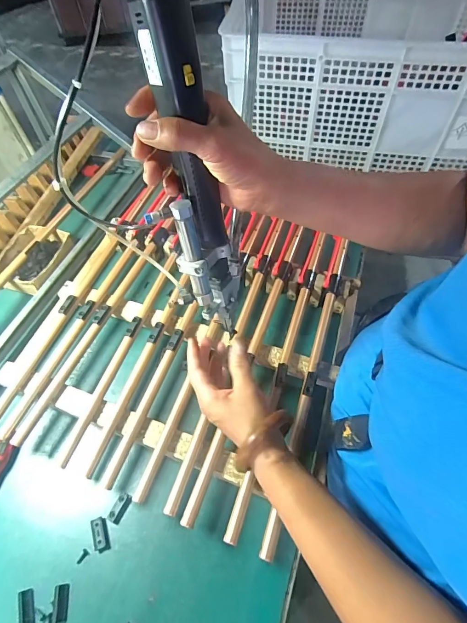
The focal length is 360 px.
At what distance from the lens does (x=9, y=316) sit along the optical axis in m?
0.680

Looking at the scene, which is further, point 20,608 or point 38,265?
point 38,265

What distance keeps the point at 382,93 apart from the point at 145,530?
91.5cm

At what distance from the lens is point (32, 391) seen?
55.3 cm

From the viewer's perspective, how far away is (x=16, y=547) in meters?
0.504

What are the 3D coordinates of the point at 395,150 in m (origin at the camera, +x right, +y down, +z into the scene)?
(0.403, -0.402, 0.855)

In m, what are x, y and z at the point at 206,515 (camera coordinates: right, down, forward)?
(-0.035, 0.267, 0.500)

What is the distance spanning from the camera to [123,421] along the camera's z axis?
0.536m

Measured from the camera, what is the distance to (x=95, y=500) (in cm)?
52.0

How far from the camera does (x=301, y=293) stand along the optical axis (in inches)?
23.84

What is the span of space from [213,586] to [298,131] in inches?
35.76

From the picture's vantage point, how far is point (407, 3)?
3.587 ft

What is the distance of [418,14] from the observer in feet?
3.641

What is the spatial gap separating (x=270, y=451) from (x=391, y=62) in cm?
77.7

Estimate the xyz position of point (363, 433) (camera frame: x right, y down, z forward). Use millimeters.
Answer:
(126, 115, 354)

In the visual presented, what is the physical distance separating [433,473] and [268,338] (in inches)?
15.91

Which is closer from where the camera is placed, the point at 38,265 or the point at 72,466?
the point at 72,466

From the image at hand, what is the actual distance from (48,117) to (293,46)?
2.080 ft

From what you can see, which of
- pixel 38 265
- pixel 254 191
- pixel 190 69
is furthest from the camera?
pixel 38 265

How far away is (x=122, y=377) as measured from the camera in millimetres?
617

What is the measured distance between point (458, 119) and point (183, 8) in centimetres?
79.8

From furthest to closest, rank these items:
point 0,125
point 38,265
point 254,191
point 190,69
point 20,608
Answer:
point 0,125 → point 38,265 → point 20,608 → point 254,191 → point 190,69

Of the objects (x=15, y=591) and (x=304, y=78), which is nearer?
(x=15, y=591)
